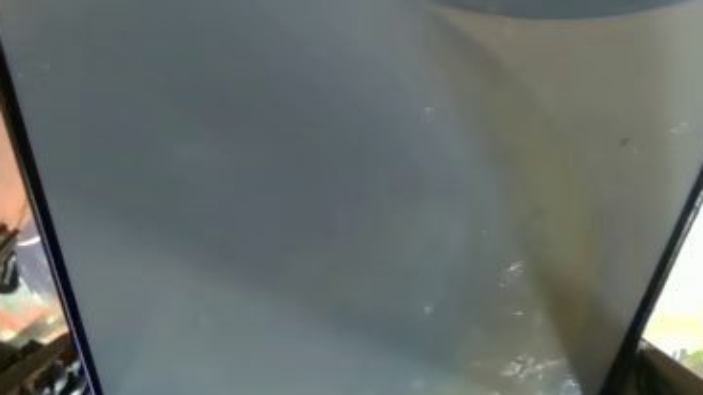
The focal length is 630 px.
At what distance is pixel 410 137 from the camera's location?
2.58 inches

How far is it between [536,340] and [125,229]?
53 mm

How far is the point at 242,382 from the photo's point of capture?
0.089 meters

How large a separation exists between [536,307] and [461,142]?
0.026 meters

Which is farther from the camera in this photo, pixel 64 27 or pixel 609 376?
pixel 609 376

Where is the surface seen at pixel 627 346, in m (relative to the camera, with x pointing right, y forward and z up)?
(0.036, 0.084, -0.019)

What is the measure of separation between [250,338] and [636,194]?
5.0 cm

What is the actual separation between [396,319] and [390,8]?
41 millimetres

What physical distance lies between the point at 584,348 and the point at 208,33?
0.203ft

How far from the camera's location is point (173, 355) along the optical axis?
0.085 metres

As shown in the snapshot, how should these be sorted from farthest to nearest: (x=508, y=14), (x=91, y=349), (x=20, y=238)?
(x=20, y=238), (x=91, y=349), (x=508, y=14)

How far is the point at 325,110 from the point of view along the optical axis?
0.064 meters

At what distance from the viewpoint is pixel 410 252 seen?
75mm

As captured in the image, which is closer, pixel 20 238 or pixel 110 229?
pixel 110 229

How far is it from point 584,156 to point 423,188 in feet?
0.057

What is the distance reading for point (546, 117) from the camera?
0.064 metres

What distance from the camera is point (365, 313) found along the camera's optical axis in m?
0.081

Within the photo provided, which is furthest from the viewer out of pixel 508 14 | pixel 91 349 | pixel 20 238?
pixel 20 238

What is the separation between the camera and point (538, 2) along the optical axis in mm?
57

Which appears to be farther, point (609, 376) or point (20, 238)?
point (20, 238)

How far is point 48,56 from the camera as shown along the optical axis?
0.060 metres

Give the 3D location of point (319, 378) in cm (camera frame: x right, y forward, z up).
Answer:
(-0.5, 8.9, -2.5)

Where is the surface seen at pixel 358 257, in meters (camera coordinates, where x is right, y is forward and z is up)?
(0.001, 0.076, -0.007)
